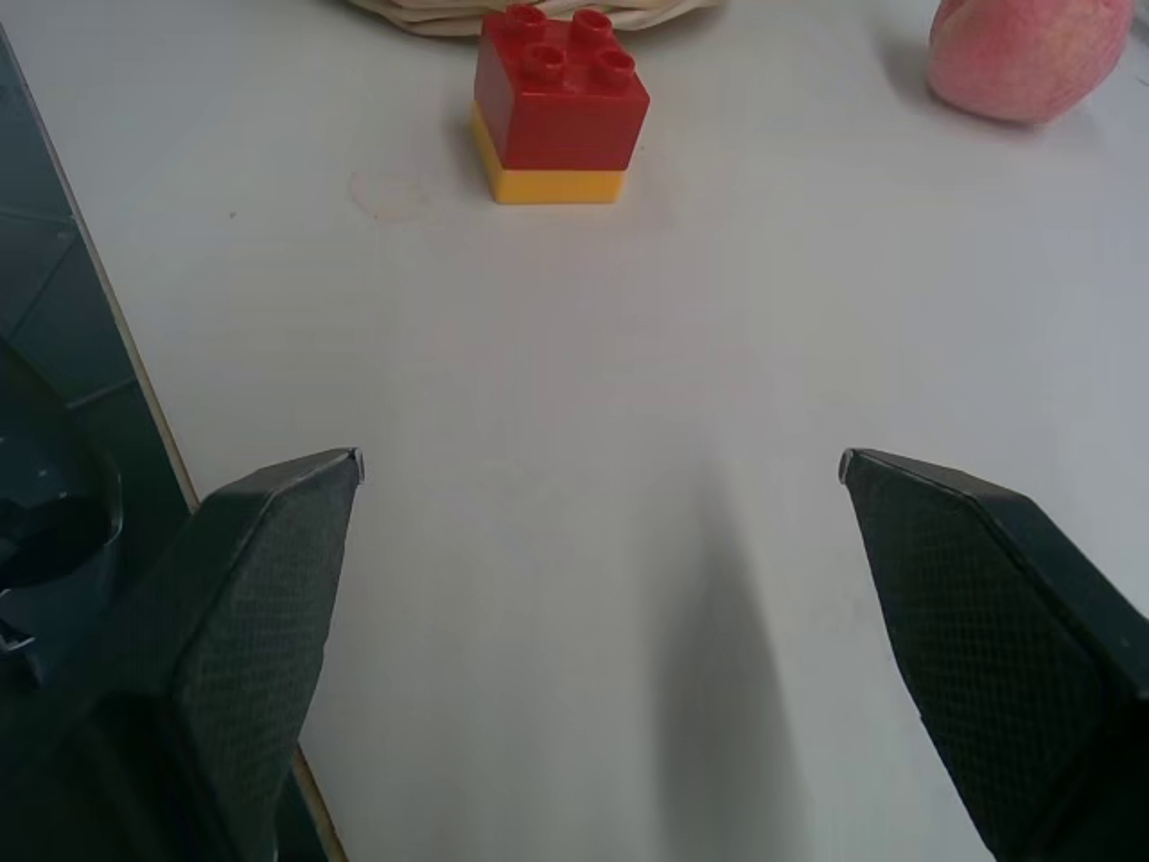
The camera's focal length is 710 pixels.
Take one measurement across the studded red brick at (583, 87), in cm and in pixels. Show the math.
Actual size ~ 4.4 cm
Edges: (474, 87), (643, 87)
Size in pixels = 643 - 474 = 169 px
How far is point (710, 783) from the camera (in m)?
0.108
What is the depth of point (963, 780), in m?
0.072
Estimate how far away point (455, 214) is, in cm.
17.9
